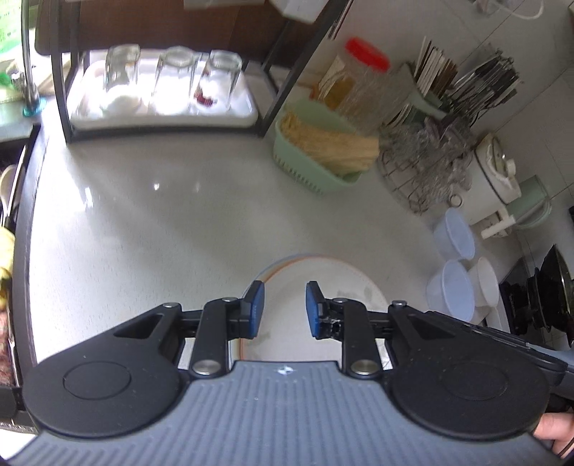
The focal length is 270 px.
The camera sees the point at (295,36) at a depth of 13.1in.
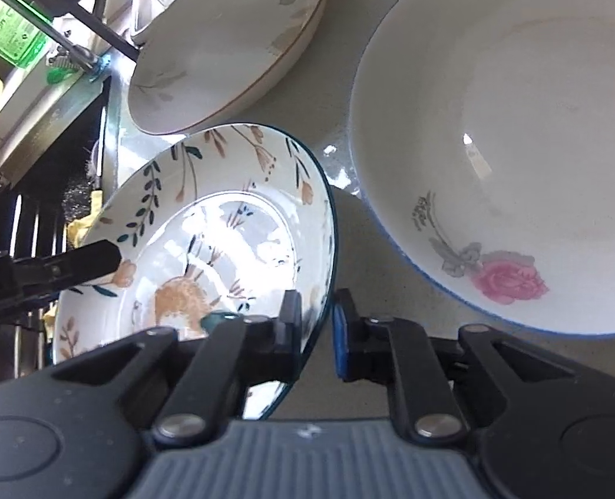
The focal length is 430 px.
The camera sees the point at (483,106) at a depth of 7.5in.
